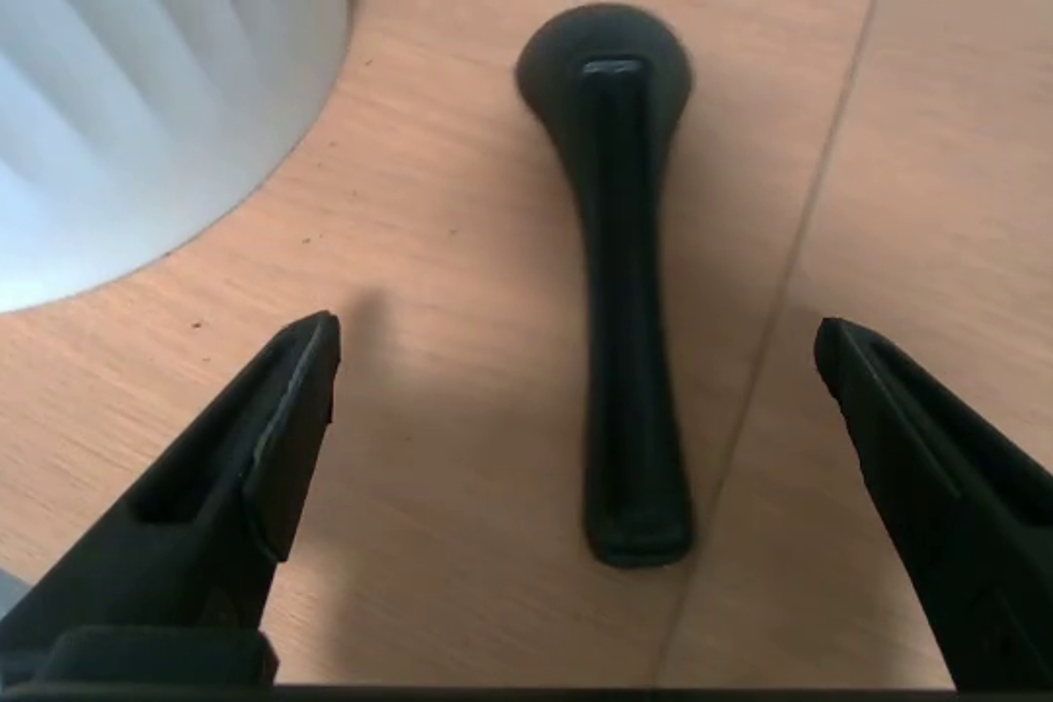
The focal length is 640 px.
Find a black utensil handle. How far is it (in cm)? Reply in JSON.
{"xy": [640, 515], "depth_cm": 13.1}
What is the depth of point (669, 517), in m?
0.131
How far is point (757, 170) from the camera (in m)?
0.180
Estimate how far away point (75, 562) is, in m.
0.072
